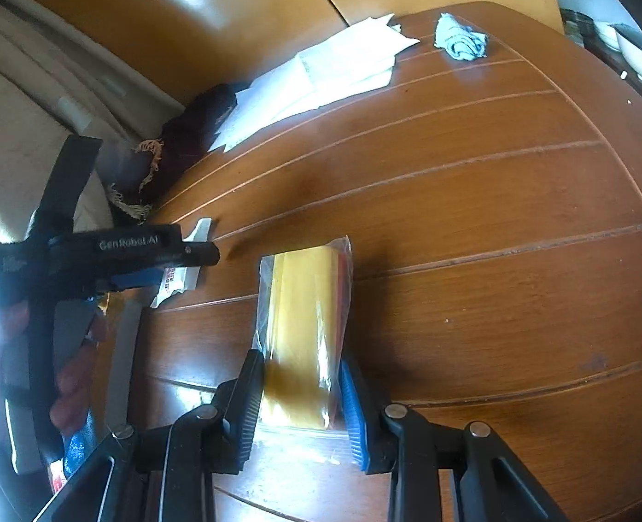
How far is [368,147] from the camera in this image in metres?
0.197

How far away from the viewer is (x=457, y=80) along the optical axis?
188mm

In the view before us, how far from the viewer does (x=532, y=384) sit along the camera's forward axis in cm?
8.0

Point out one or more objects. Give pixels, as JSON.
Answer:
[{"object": "small blue rag", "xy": [459, 38]}, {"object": "clear bag", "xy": [305, 337]}]

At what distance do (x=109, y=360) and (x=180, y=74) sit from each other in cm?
57.3

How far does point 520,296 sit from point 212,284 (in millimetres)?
207

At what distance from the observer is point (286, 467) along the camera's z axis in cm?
11.1

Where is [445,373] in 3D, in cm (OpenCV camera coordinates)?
(5.2, 4.5, 10.2)

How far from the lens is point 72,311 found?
0.118m

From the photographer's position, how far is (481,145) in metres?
0.146

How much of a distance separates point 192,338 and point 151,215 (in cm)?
31.5

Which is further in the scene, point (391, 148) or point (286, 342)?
point (391, 148)

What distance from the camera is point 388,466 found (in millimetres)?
60

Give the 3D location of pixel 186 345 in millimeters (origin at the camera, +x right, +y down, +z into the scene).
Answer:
(-104, 64, 194)

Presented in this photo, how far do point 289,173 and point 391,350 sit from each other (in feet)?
0.560

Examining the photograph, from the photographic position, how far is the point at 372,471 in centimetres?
6.0

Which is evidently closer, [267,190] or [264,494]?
[264,494]
